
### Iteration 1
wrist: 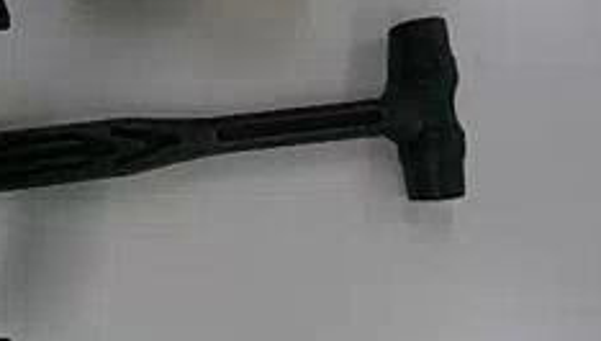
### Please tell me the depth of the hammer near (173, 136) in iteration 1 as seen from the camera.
The camera is 19.4 centimetres from the hammer near (173, 136) in iteration 1.


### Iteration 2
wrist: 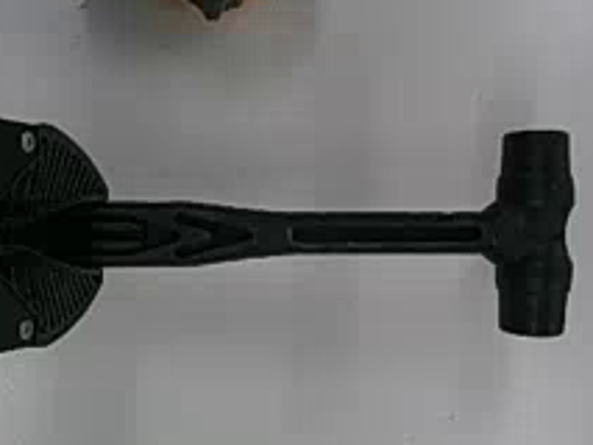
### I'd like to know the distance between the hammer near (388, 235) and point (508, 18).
About 15.4 centimetres, straight-line.

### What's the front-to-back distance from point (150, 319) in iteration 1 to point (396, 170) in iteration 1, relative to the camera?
Looks like 3.3 centimetres.


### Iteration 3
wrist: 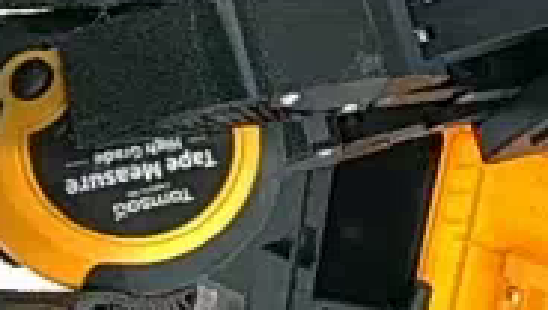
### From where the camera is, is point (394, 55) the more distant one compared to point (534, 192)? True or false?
false

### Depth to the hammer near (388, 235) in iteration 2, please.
About 18.1 centimetres.


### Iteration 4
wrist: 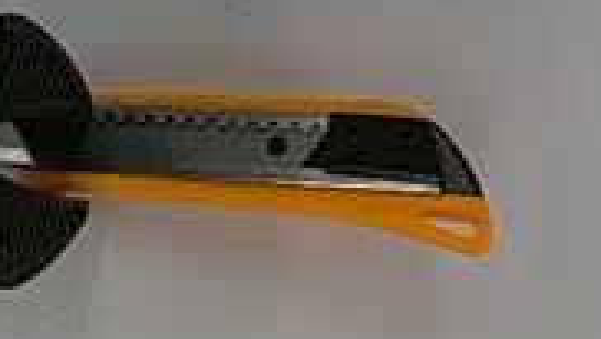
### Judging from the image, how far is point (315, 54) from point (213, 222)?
5.6 centimetres

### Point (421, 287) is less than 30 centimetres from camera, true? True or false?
true

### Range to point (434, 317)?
21.0 centimetres.

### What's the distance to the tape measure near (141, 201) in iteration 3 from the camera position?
Its depth is about 16.0 centimetres.


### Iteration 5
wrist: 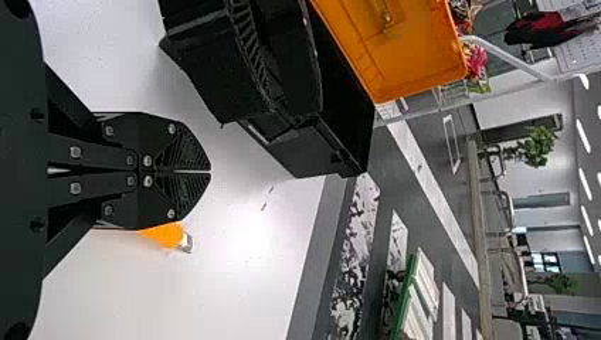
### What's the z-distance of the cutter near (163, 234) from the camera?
Close to 36.4 centimetres.

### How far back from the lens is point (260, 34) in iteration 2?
Close to 24.8 centimetres.

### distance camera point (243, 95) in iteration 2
Roughly 24.7 centimetres from the viewpoint.

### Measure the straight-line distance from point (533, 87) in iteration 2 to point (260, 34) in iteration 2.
My estimate is 13.0 centimetres.

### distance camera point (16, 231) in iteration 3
Looks like 15.5 centimetres.

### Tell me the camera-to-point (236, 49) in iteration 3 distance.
Its depth is about 13.2 centimetres.

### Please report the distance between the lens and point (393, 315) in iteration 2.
Depth: 26.6 centimetres.

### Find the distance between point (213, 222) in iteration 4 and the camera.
About 20.0 centimetres from the camera.

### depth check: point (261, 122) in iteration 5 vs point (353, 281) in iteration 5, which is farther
Looks like point (353, 281) in iteration 5.

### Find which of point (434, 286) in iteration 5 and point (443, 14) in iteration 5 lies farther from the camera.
It's point (434, 286) in iteration 5.

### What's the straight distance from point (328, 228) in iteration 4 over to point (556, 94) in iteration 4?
roughly 8.2 centimetres

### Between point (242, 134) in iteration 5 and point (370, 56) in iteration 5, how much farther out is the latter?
Point (370, 56) in iteration 5 is 7.7 centimetres farther back.

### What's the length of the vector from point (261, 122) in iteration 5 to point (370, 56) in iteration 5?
About 27.4 centimetres apart.

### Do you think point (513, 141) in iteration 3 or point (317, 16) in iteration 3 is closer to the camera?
Point (317, 16) in iteration 3 is nearer the lens.

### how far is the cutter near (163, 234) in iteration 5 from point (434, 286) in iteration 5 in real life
That's roughly 317.7 centimetres.

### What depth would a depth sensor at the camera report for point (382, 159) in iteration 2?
I'd say 26.3 centimetres.

